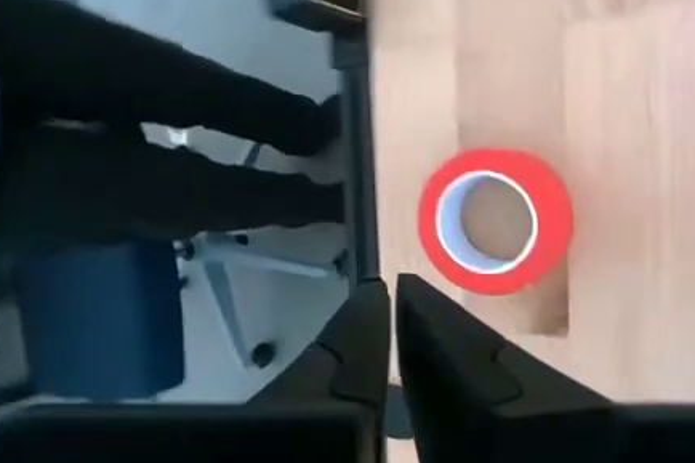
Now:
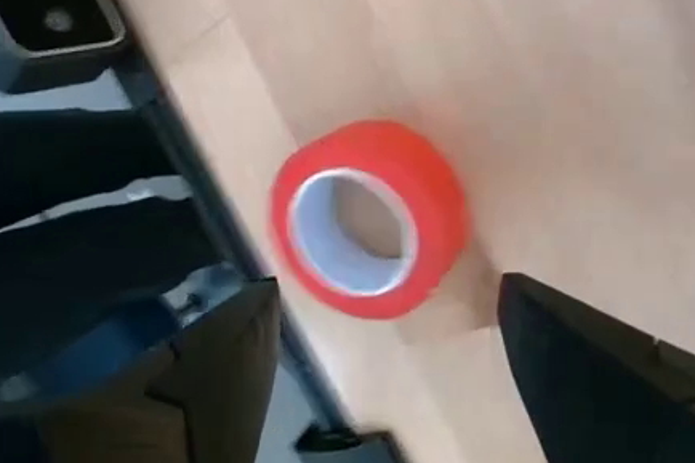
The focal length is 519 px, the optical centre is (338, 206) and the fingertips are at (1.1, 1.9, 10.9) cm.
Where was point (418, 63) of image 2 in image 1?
[584, 129]
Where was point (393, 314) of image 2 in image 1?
[479, 291]
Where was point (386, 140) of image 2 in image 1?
[536, 170]
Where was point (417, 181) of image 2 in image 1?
[548, 208]
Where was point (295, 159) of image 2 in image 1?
[466, 156]
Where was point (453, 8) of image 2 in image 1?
[629, 106]
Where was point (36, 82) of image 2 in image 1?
[295, 16]
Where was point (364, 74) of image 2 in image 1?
[537, 120]
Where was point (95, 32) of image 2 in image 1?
[348, 1]
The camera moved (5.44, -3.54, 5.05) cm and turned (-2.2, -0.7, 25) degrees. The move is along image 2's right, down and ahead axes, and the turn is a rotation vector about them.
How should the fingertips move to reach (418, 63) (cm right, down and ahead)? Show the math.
In image 1: (584, 129)
Lens distortion: small
Corrected for the turn = (584, 129) rotated by (2.2, 0.7, -25) degrees = (533, 9)
Parallax in x = 533 - 418 = 115 px
Pixels from centre = 533 - 338 = 195 px
Depth = (focal length · move right - pixels from centre · move ahead) / parallax = (519 · 5.44 - 195 · 5.05) / 115 = (2823.36 - 984.75) / 115 = 1838.61 / 115 = 16.0 cm
Right of the camera = (x - centre x) · depth / focal length = (418 - 338) · 16.0 / 519 = 2.5 cm
Down from the camera = (y - centre y) · depth / focal length = (63 - 206) · 16.0 / 519 = -4.4 cm
Offset = (right, down, depth) - fingertips = (2.5, -4.4, 16.0) - (1.1, 1.9, 10.9) = (1.4, -6.3, 5.1) cm
Would the fingertips close on that exact spot? no
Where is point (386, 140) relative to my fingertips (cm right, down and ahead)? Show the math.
In image 1: (536, 170)
Lens distortion: small
Corrected for the turn = (536, 170) rotated by (2.2, 0.7, -25) degrees = (506, 68)
Parallax in x = 506 - 386 = 120 px
Pixels from centre = 506 - 338 = 168 px
Depth = (focal length · move right - pixels from centre · move ahead) / parallax = (519 · 5.44 - 168 · 5.05) / 120 = (2823.36 - 848.4) / 120 = 1974.96 / 120 = 16.5 cm
Right of the camera = (x - centre x) · depth / focal length = (386 - 338) · 16.5 / 519 = 1.5 cm
Down from the camera = (y - centre y) · depth / focal length = (140 - 206) · 16.5 / 519 = -2.1 cm
Offset = (right, down, depth) - fingertips = (1.5, -2.1, 16.5) - (1.1, 1.9, 10.9) = (0.4, -4.0, 5.6) cm
Would the fingertips close on that exact spot? no
